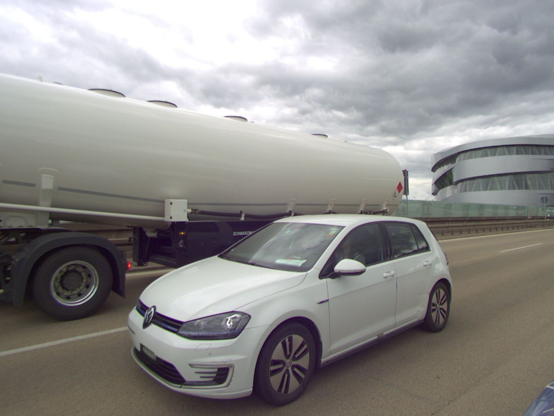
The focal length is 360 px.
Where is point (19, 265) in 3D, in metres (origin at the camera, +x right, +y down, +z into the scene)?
(-3.72, 0.79, 5.14)

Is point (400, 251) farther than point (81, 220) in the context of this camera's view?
No

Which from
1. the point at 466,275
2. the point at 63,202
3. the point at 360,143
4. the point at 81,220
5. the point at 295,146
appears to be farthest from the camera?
the point at 360,143

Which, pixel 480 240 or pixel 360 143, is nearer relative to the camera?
pixel 360 143

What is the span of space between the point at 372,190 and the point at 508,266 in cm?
418

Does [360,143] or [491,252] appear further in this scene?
[491,252]

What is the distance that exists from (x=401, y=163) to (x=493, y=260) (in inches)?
155

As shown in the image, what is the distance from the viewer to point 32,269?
5240 mm

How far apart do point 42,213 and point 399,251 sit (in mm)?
5186

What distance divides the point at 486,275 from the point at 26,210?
9.20 meters

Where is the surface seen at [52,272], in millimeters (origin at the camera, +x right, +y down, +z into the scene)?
(-3310, 915, 5269)

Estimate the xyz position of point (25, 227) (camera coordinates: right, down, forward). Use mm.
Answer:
(-3591, 269, 5071)

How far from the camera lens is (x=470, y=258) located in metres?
11.4

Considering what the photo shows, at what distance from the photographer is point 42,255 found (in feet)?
16.7

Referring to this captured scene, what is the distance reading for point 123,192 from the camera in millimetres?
5582

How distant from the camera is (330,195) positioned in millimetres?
8579

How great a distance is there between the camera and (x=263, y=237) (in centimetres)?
459

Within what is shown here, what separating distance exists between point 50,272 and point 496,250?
14548 mm

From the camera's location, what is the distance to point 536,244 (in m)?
16.5

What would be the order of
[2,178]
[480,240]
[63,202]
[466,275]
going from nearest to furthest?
1. [2,178]
2. [63,202]
3. [466,275]
4. [480,240]

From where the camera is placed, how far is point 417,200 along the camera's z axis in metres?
21.3

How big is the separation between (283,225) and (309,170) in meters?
3.42

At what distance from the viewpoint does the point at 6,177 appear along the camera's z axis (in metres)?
4.65
